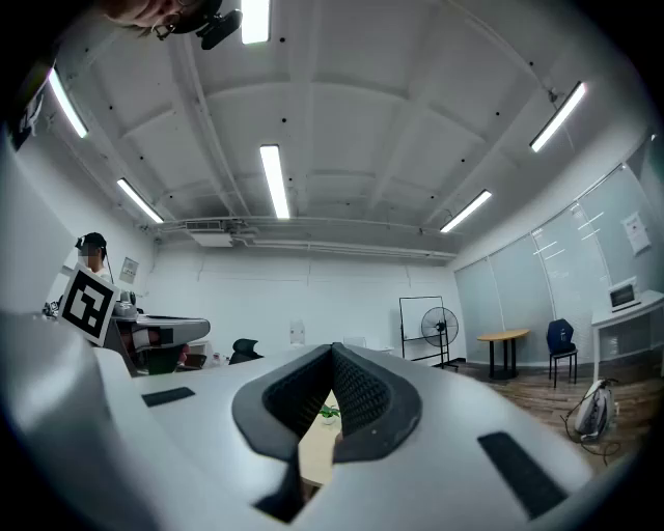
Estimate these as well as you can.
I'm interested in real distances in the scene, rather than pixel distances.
1. How distant is pixel x=382, y=148 from pixel x=439, y=186?
roughly 1.51 m
2. Is pixel x=439, y=186 nearer than 5 m to the camera or not? (Y/N)
Y
3. distance camera pixel x=423, y=326
roughly 2.80 m
4. Need depth of pixel x=408, y=252 from the camera.
roughly 3.29 m
5. Can you tell how far pixel x=236, y=222 is from the camera?
roughly 2.55 m
6. Which lies at the greater depth: pixel x=312, y=297 or pixel x=382, y=148?
pixel x=312, y=297
